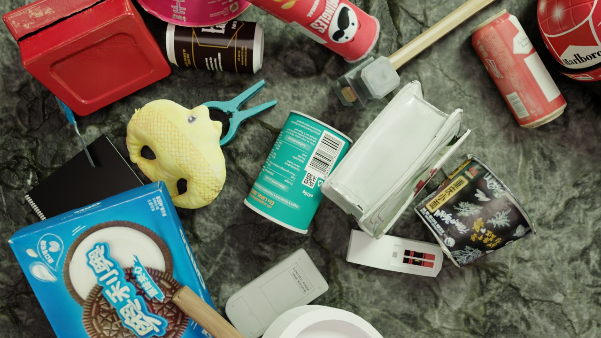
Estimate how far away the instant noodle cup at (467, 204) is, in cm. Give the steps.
Opposite edges: (469, 154), (533, 233)
Physical size ≈ 14.4 cm
Apparent size = sqrt((533 - 469)^2 + (233 - 154)^2) = 102 px
Focal length ≈ 430 px
Depth = focal length * physical size / apparent size = 430 * 14.4 / 102 = 60.7 cm
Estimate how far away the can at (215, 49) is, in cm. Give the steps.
Opposite edges: (166, 41), (263, 48)
Physical size ≈ 14.0 cm
Apparent size = sqrt((263 - 166)^2 + (48 - 41)^2) = 97 px
Depth = focal length * physical size / apparent size = 430 * 14.0 / 97 = 62.1 cm
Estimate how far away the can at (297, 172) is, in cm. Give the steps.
Opposite edges: (322, 121), (271, 221)
Physical size ≈ 15.8 cm
Apparent size = sqrt((322 - 271)^2 + (221 - 121)^2) = 112 px
Depth = focal length * physical size / apparent size = 430 * 15.8 / 112 = 60.7 cm
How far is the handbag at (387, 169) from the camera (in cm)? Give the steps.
Opposite edges: (463, 110), (360, 229)
Physical size ≈ 21.6 cm
Apparent size = sqrt((463 - 360)^2 + (229 - 110)^2) = 157 px
Depth = focal length * physical size / apparent size = 430 * 21.6 / 157 = 59.2 cm
